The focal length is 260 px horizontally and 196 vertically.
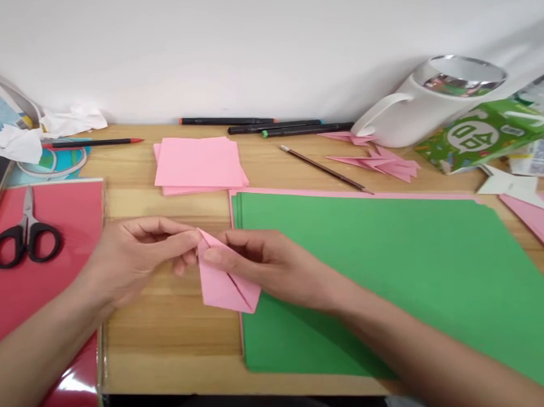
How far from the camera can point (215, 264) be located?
0.687 feet

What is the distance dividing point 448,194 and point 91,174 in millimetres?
463

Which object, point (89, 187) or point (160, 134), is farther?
point (160, 134)

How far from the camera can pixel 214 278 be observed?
223 millimetres

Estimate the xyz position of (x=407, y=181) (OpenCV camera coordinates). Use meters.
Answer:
(0.167, -0.043, 0.416)

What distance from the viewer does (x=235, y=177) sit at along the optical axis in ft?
1.072

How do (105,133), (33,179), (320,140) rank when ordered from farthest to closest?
(320,140) > (105,133) > (33,179)

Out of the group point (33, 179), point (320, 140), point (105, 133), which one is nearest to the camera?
point (33, 179)

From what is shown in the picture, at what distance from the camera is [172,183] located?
0.300 m

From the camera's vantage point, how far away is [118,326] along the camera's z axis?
0.751ft

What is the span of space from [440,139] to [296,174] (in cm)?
19.7

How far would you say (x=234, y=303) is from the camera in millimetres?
231

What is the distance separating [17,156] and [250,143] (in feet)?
1.044

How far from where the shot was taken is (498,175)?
450 millimetres

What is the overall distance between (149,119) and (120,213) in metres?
0.211

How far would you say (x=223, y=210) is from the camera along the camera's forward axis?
317mm

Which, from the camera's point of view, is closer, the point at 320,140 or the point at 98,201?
the point at 98,201

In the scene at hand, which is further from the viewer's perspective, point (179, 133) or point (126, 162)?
point (179, 133)

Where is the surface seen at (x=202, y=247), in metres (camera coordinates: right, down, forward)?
(-0.058, 0.050, 0.221)

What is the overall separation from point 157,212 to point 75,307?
15.3 cm

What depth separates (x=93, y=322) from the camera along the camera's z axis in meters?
0.176

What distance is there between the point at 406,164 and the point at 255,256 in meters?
0.283

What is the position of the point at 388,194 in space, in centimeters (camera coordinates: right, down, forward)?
(13.7, -1.9, 39.4)
